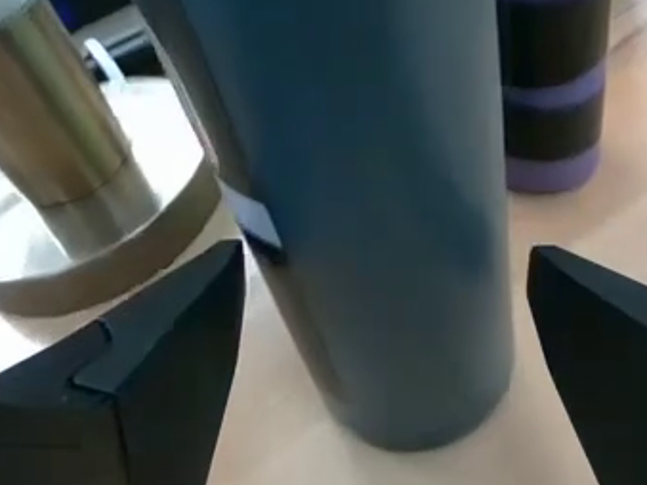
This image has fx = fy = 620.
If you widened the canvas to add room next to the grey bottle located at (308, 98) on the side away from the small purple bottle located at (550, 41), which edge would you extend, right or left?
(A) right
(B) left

B

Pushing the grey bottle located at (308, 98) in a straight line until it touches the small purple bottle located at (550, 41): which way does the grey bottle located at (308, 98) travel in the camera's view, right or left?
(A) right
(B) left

A

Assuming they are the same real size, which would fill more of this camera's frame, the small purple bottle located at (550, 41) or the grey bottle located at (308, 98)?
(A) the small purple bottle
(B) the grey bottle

B

